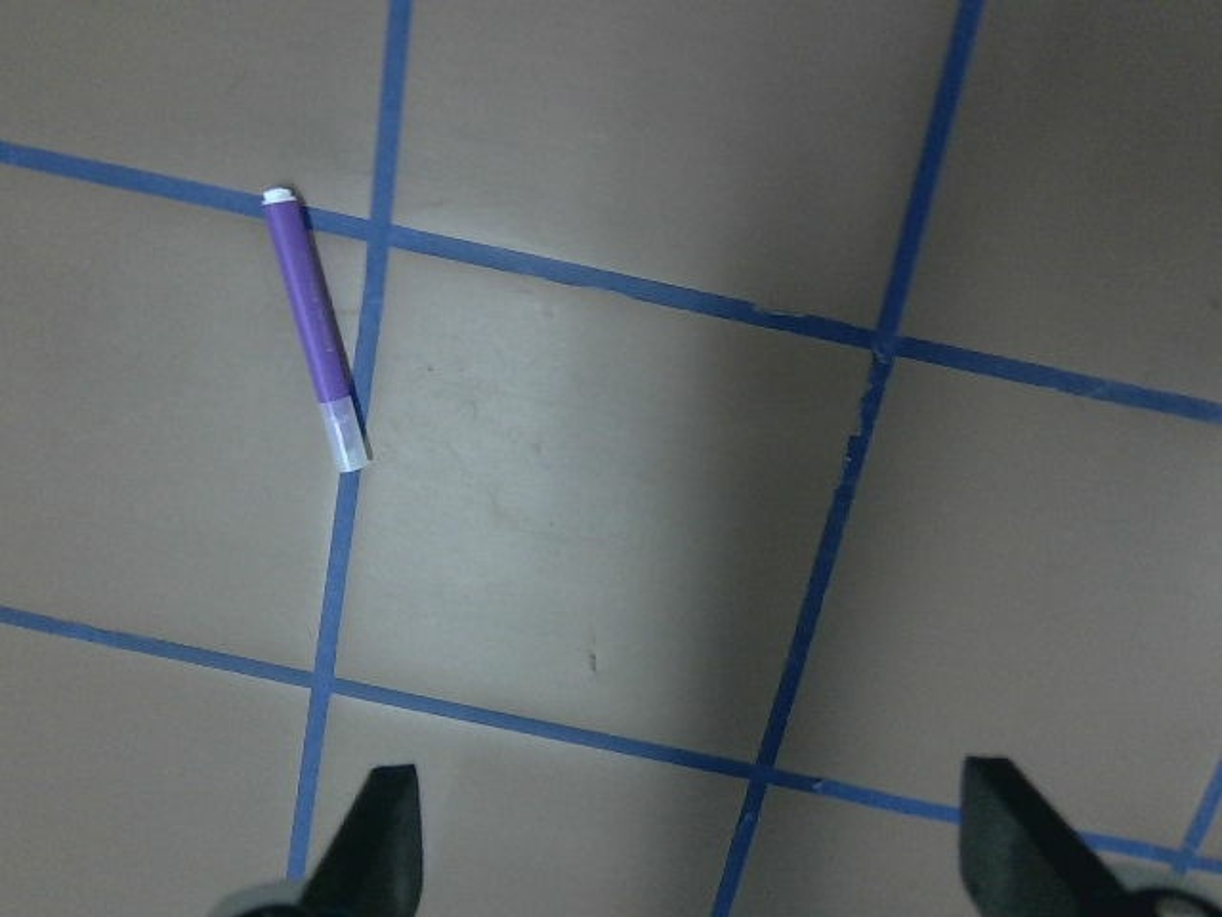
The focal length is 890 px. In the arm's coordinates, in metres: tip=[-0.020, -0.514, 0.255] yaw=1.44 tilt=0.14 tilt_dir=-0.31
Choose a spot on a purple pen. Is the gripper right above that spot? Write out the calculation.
Purple pen: pixel (281, 209)
Spot straight below the gripper: (659, 432)
Offset right in the image ≈ -0.170 m
Offset up in the image ≈ 0.111 m
Image right, in the arm's axes = (cos(yaw), sin(yaw)) = (cos(1.44), sin(1.44)) = (0.130, 0.991)
Image up, in the arm's axes = (-sin(yaw), cos(yaw)) = (-0.991, 0.130)
Move = offset right × image right + offset up × image up = -0.170 × (0.130, 0.991) + 0.111 × (-0.991, 0.130) = (-0.132, -0.154) m
Target = tip + move = (-0.020, -0.514) + (-0.132, -0.154) = (-0.152, -0.668) m
Length of the move = √((-0.132)² + (-0.154)²) = 0.203 m
Lined up (within 0.02 m)? 0.203 ≥ 0.02, so no
